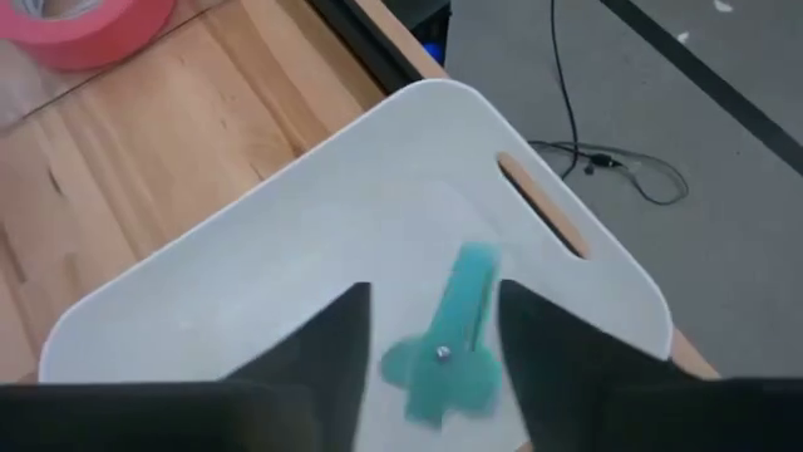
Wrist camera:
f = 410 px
The red-pink tape roll at (75, 26) — left of the gripper or not?
Yep
How far should the end effector advance along its axis to be level with the red-pink tape roll at (75, 26)? Roughly is fine.
About 7 inches
How far is the red-pink tape roll at (75, 26) from the tool's pointing line, up or down, in the wrist camera image? Roughly is fine.
Up 3 inches
